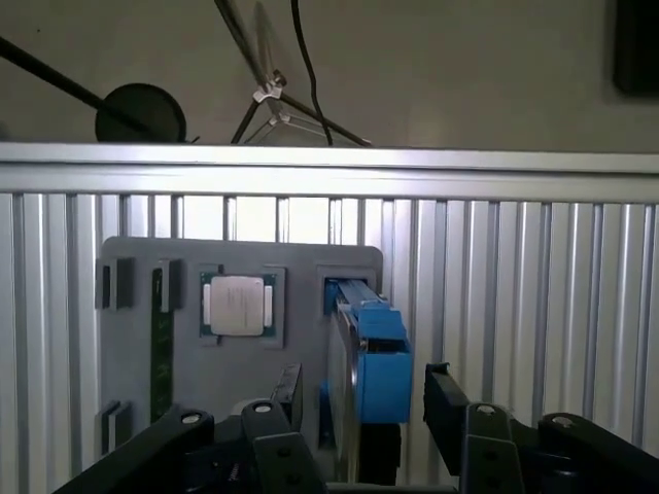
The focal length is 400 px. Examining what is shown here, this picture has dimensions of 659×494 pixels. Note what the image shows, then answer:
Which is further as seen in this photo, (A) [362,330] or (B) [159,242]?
(B) [159,242]

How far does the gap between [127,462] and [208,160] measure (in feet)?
0.834

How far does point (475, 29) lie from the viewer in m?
1.115

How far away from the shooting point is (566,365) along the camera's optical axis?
1.018 feet

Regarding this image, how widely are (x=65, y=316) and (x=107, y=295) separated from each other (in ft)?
0.184

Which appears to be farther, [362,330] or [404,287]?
[404,287]

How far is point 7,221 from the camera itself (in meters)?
0.300

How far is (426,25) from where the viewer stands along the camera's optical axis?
110.9cm

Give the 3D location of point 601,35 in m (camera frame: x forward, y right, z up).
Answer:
(1.126, 0.762, 0.604)

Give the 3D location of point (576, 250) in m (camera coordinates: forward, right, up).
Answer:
(0.307, 0.188, -0.001)

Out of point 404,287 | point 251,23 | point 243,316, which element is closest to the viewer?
point 243,316

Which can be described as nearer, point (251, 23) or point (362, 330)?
point (362, 330)

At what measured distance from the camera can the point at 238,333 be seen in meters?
0.286

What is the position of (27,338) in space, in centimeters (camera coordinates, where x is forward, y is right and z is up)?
(30.4, -23.2, -6.8)

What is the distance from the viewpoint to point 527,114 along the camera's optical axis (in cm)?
113.0

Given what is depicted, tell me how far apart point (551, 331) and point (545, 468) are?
9.87 inches

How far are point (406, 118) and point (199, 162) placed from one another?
0.925 m

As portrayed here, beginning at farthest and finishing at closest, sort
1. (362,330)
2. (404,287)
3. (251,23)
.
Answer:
(251,23)
(404,287)
(362,330)

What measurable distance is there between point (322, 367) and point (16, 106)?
1.288 m

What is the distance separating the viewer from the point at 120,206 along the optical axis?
0.989 feet

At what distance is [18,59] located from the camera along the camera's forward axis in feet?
2.162

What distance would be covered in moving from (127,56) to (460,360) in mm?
1203

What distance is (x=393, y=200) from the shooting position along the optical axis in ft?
1.001
